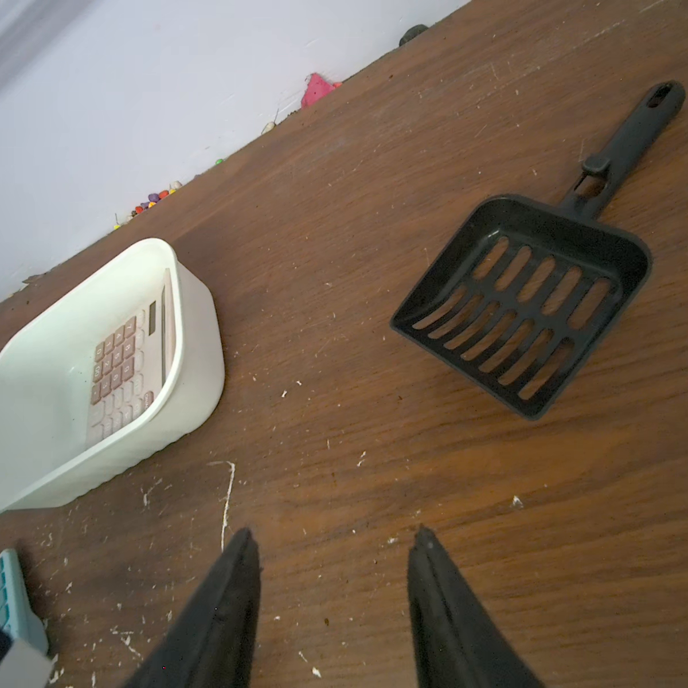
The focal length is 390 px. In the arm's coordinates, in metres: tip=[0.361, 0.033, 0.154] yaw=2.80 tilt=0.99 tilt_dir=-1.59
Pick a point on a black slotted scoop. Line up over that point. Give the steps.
Black slotted scoop: at (534, 278)
Where the gripper would land: (446, 546)
Offset right in the image ~ 0.074 m
Offset up in the image ~ 0.142 m
Image right, in the arm's axes = (cos(yaw), sin(yaw)) = (cos(2.80), sin(2.80)) = (-0.942, 0.335)
Image up, in the arm's axes = (-sin(yaw), cos(yaw)) = (-0.335, -0.942)
Move = offset right * image right + offset up * image up = 0.074 * (-0.942, 0.335) + 0.142 * (-0.335, -0.942) = (-0.117, -0.109) m
Target = tip + move = (0.361, 0.033) + (-0.117, -0.109) = (0.244, -0.076) m
Length of the move = sqrt((-0.117)**2 + (-0.109)**2) = 0.160 m
Already lined up (within 0.02 m)? 0.160 >= 0.02, so no
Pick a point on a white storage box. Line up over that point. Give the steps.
White storage box: at (22, 440)
Where the gripper would land: (446, 546)
Offset right in the image ~ -0.374 m
Offset up in the image ~ 0.078 m
Image right, in the arm's axes = (cos(yaw), sin(yaw)) = (cos(2.80), sin(2.80)) = (-0.942, 0.335)
Image up, in the arm's axes = (-sin(yaw), cos(yaw)) = (-0.335, -0.942)
Move = offset right * image right + offset up * image up = -0.374 * (-0.942, 0.335) + 0.078 * (-0.335, -0.942) = (0.326, -0.199) m
Target = tip + move = (0.361, 0.033) + (0.326, -0.199) = (0.687, -0.166) m
Length of the move = sqrt(0.326**2 + (-0.199)**2) = 0.382 m
Already lined up (within 0.02 m)? 0.382 >= 0.02, so no
